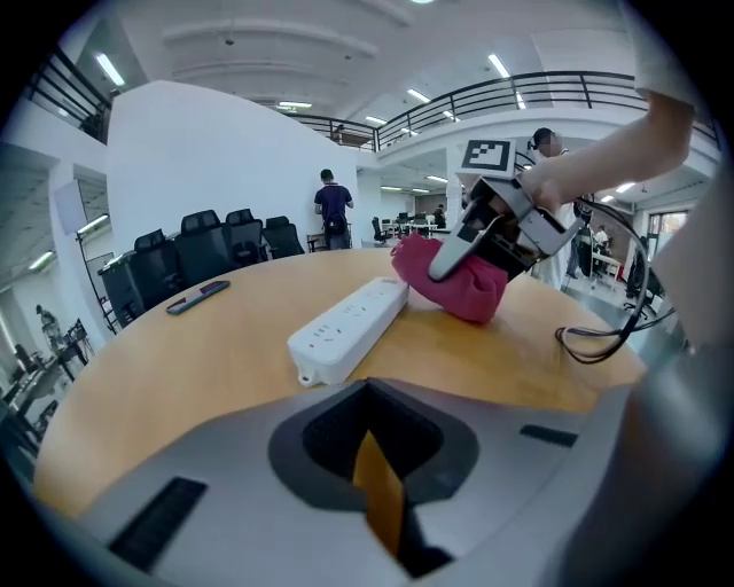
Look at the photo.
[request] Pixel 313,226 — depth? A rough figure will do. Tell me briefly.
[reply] Depth: 2.7 meters.
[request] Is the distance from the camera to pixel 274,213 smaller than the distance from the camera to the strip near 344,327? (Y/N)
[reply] N
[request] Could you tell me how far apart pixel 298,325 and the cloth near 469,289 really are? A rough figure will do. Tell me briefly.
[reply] Around 0.2 meters, point to point.
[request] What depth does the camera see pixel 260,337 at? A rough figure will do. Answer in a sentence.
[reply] That's 0.2 meters.
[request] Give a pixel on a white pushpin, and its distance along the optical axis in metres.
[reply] This photo doesn't show any white pushpin.
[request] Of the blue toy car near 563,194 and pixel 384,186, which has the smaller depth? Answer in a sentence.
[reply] I don't see any blue toy car in this image.
